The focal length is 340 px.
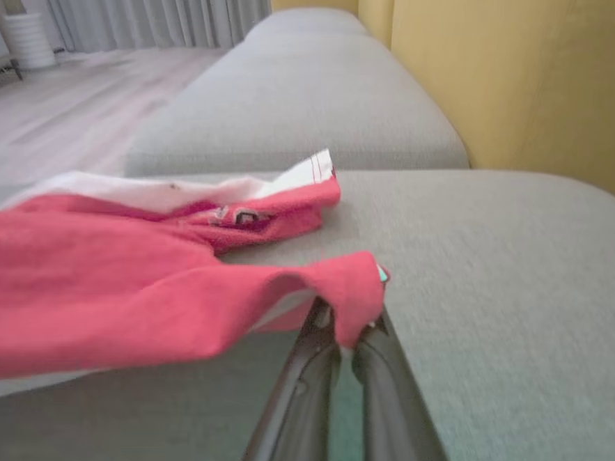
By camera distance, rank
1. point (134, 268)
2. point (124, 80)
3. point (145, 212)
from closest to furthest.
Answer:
1. point (134, 268)
2. point (145, 212)
3. point (124, 80)

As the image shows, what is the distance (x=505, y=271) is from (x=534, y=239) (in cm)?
5.9

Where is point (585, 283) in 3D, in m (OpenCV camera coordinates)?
(0.194, 0.036, 0.216)

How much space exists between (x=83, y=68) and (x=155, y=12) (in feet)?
2.932

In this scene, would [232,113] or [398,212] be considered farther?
[232,113]

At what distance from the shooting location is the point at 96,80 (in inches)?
93.38

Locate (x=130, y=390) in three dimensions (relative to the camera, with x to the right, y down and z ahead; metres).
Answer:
(-0.086, 0.078, 0.170)

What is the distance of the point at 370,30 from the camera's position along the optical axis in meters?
1.632

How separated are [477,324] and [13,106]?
2.555 metres

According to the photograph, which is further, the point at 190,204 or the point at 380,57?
the point at 380,57

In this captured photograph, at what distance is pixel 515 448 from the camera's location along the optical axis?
13.6cm

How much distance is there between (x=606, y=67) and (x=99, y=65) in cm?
321.3

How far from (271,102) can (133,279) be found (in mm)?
502

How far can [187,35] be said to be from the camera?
127.48 inches

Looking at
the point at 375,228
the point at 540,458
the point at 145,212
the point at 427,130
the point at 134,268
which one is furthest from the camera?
the point at 427,130

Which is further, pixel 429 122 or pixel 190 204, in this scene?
pixel 429 122

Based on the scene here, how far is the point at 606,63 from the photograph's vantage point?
1.254 ft

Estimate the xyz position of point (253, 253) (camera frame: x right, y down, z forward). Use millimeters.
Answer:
(-37, 16, 240)

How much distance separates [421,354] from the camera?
17.6 centimetres

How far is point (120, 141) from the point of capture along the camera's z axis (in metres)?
1.488

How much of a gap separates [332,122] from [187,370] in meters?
0.461

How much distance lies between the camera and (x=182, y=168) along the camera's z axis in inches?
21.20

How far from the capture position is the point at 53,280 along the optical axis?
0.167 m
